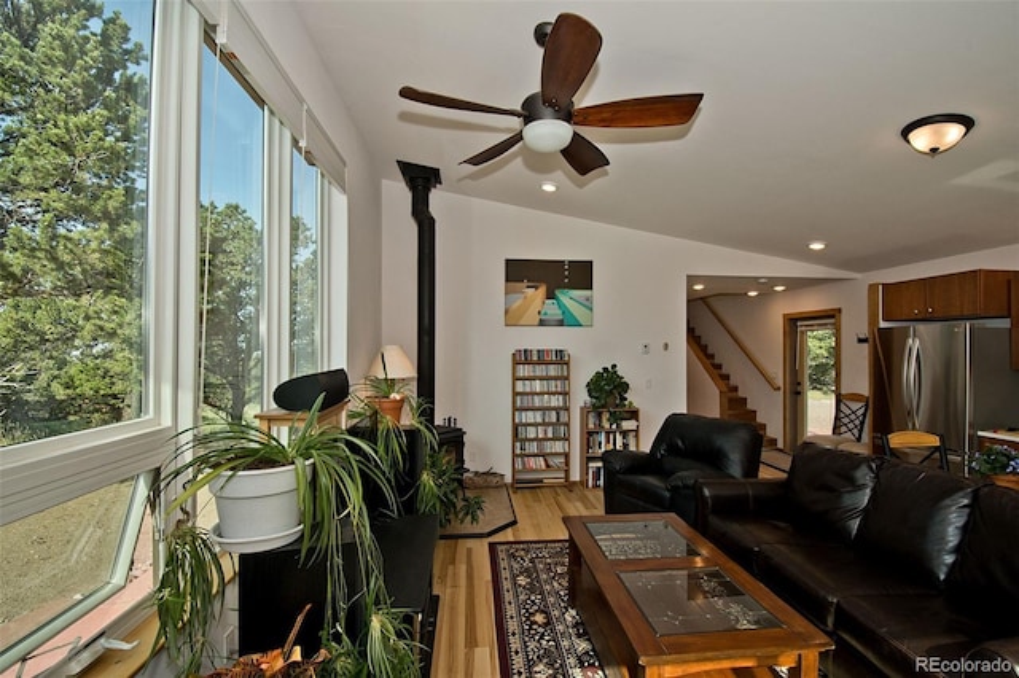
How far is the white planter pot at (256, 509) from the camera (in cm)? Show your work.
Edge pixels: (211, 528), (302, 528)
Real size ≈ 23.3 cm
Size in pixels = 302 − 211 = 91 px
Focal length ≈ 460 px
Distance = focal length × real size ÷ size in pixels = 460 × 23.3 ÷ 91 = 117.8 cm
